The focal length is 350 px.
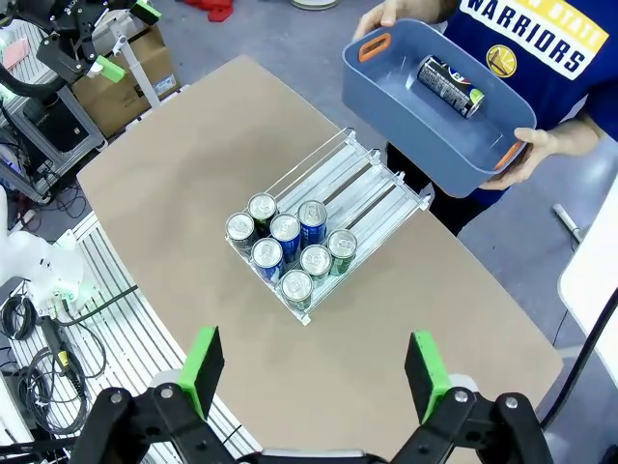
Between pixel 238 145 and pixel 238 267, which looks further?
pixel 238 145

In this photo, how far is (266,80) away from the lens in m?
0.875

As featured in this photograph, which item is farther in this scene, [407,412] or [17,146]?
[17,146]

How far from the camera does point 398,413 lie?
0.613m

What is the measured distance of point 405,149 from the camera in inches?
20.12

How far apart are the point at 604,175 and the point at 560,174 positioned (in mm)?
509

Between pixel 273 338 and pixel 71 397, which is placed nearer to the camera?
pixel 273 338

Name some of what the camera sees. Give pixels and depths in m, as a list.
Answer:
- blue bin [407,115]: 0.444 m

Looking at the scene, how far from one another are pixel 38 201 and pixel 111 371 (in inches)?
59.32

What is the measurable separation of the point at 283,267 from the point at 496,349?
1.598 feet

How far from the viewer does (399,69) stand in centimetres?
55.8

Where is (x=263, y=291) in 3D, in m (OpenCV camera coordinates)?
(-0.091, 0.100, 0.695)

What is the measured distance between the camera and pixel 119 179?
78.1 cm

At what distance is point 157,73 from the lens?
1732 millimetres

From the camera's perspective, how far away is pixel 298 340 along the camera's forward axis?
2.173ft

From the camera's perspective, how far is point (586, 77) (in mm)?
396

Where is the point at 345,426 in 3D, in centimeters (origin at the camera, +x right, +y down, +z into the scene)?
(7.1, 35.7, 60.7)

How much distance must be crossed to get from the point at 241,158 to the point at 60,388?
31.69 inches
